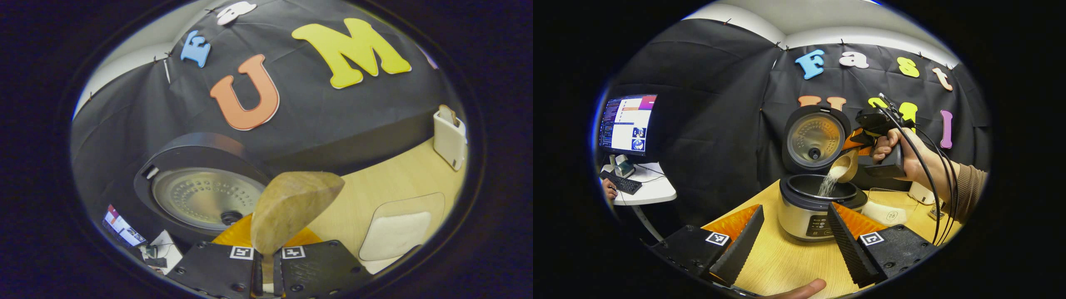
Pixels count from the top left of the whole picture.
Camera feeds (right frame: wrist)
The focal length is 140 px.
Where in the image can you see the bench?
(791,265)

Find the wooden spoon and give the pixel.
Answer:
[846,164]

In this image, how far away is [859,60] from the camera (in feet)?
2.221

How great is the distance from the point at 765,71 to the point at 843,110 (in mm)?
705

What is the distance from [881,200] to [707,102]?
117.0 centimetres

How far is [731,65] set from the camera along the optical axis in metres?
0.654

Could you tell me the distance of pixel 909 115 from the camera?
554 mm

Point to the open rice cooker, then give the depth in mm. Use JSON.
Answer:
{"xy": [820, 199], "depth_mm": 237}

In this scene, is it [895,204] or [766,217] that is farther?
[895,204]

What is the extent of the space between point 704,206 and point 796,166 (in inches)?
30.93

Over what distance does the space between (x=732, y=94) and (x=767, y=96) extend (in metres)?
0.267

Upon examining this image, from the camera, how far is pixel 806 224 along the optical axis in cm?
21.3

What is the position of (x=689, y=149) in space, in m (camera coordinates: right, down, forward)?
(-0.664, -0.011, 0.597)

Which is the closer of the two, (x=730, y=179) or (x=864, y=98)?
(x=864, y=98)

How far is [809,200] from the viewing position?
23.6 centimetres

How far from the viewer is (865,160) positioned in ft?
2.230

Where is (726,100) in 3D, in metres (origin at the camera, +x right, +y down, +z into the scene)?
(-0.477, -0.368, 0.706)

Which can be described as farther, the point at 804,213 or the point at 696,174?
the point at 696,174

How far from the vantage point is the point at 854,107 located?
2.346 feet

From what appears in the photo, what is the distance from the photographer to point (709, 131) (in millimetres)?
670

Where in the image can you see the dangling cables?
(928, 175)
